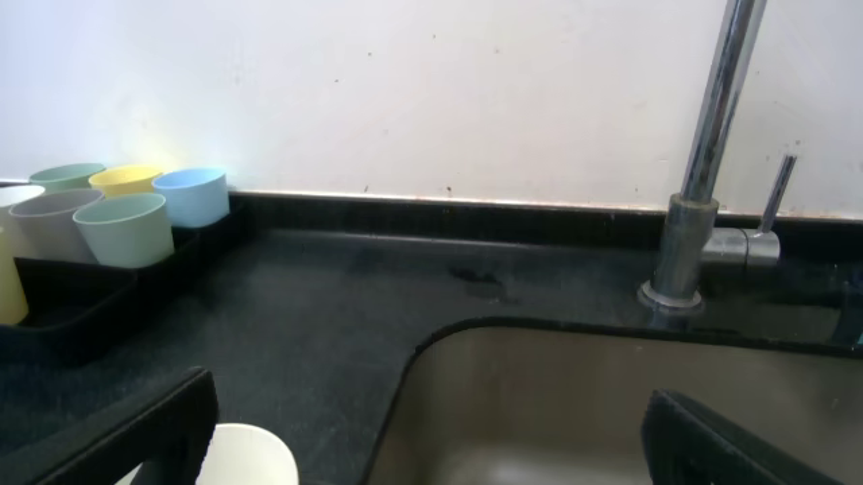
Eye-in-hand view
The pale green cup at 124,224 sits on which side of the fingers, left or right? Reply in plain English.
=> In the photo, the pale green cup at 124,224 is found to the left of the gripper.
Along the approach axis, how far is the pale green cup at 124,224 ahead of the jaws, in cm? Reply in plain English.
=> Depth-wise, along the approach, the pale green cup at 124,224 lies in front of the fingers by 28.4 cm.
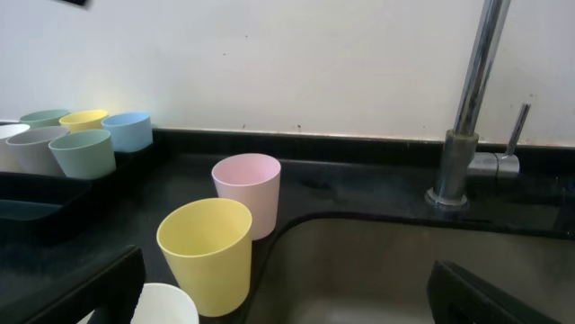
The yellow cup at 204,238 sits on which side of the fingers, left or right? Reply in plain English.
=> In the photo, the yellow cup at 204,238 is found to the left of the gripper.
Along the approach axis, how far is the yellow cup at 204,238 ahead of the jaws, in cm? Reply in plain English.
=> Depth-wise, along the approach, the yellow cup at 204,238 lies in front of the fingers by 14.4 cm.
